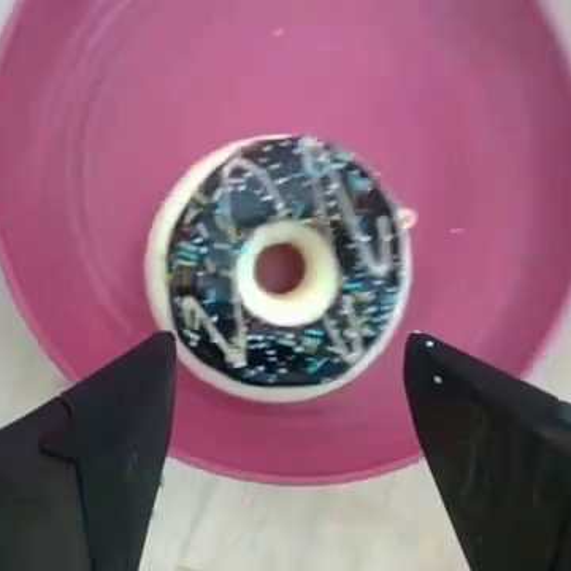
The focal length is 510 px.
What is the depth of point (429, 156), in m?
0.191
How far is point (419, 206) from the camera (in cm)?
19.0
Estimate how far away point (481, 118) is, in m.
0.192
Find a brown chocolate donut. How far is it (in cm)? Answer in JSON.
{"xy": [281, 270], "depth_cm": 15.9}
